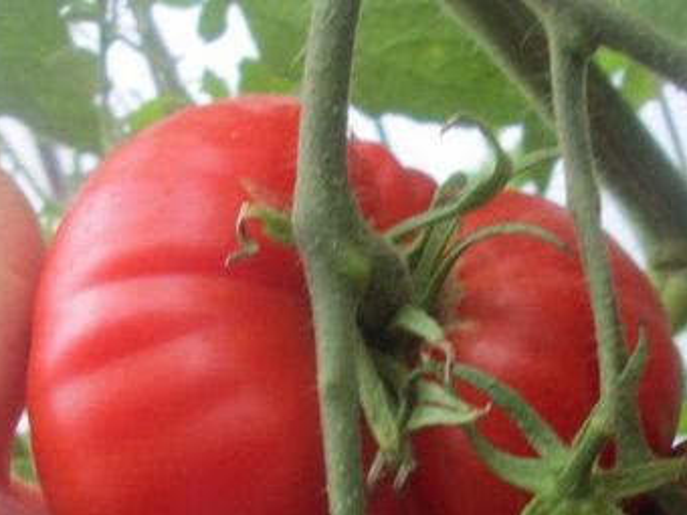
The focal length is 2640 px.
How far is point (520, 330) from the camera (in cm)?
47.8
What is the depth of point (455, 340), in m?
0.476
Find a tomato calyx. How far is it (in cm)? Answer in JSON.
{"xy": [591, 511], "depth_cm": 41.1}
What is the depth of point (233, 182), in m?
0.479
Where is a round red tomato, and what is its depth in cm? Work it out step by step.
Pixel: (247, 419)
Edges: (35, 328), (665, 443)
Apparent size = √((665 − 35)² + (443 − 328)²) = 640 px
Real size ≈ 11.5 cm
Distance from the camera = focal length × real size / apparent size = 2640 × 11.5 / 640 = 47.4 cm
